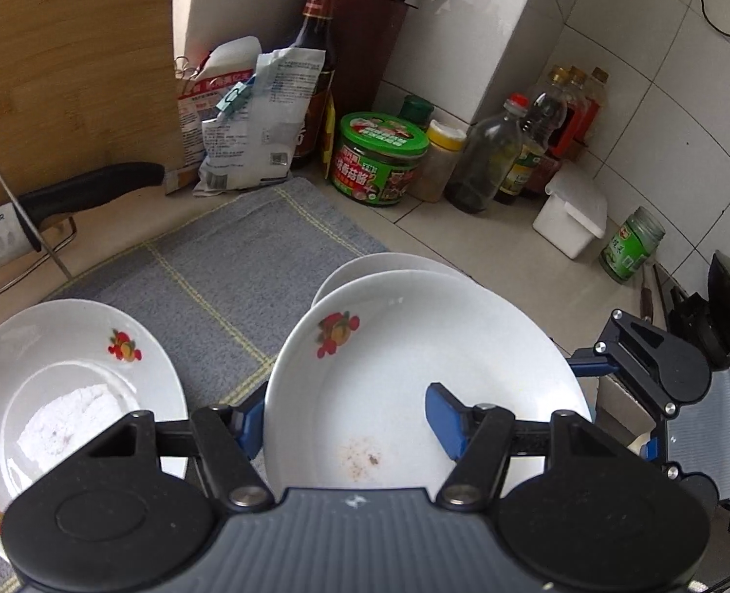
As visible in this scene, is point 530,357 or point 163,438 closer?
point 163,438

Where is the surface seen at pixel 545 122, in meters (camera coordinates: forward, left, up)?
(0.438, -0.265, 0.253)

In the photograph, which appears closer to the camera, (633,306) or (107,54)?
(107,54)

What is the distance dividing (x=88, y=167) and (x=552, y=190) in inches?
21.48

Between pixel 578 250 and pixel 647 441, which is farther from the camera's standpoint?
pixel 578 250

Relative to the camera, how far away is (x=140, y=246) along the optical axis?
0.875 feet

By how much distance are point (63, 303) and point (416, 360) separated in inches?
9.08

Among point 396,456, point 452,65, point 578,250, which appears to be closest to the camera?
point 396,456

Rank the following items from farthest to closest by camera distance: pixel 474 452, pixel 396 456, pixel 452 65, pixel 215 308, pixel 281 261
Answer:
1. pixel 452 65
2. pixel 281 261
3. pixel 215 308
4. pixel 396 456
5. pixel 474 452

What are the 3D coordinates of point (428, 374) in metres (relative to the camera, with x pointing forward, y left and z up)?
(0.173, -0.031, -0.038)

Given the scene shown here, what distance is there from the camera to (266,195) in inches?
13.81

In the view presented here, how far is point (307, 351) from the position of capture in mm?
146

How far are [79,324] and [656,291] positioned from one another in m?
0.891

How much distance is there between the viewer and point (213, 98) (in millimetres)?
321

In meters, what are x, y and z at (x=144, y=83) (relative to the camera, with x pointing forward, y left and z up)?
(0.215, 0.176, 0.174)

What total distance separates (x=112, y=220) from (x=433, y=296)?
0.995 ft

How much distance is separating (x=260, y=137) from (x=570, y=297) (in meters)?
0.423

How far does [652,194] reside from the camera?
63.7 centimetres

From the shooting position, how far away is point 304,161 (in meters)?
0.419

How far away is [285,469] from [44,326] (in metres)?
0.200

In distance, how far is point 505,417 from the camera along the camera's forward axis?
9.4 cm

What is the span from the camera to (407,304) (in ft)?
0.580

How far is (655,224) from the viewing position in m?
0.443
